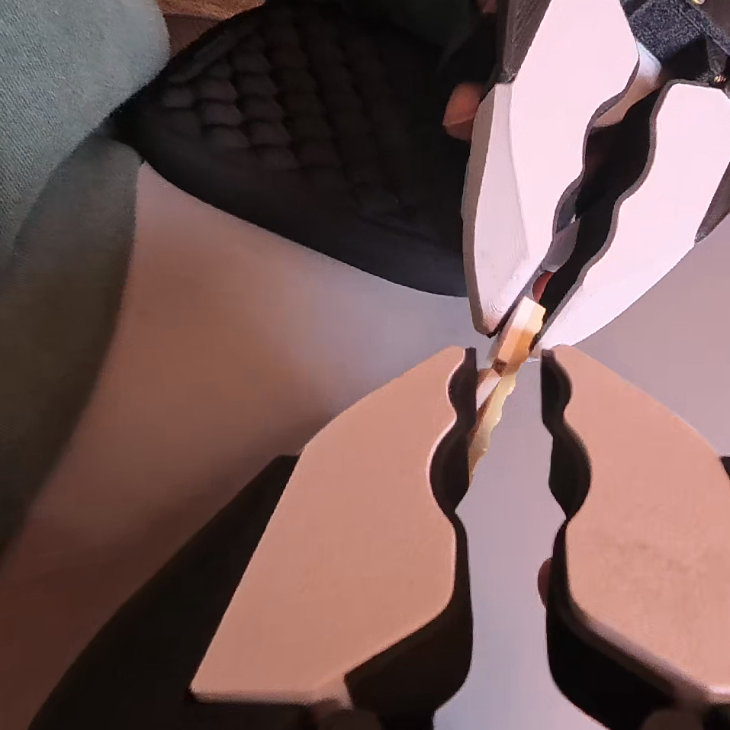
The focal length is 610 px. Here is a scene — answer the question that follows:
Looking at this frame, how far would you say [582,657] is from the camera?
65 millimetres

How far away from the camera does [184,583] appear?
0.081m

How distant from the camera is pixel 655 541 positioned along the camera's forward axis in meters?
0.072

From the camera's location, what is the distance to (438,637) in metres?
0.068

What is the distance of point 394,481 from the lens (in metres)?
0.091

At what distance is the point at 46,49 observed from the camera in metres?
0.206

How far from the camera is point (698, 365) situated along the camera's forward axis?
0.217 m

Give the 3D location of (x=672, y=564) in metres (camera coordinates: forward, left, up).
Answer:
(0.068, -0.038, -0.025)

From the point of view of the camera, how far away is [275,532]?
0.281 feet

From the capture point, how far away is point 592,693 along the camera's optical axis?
66 mm
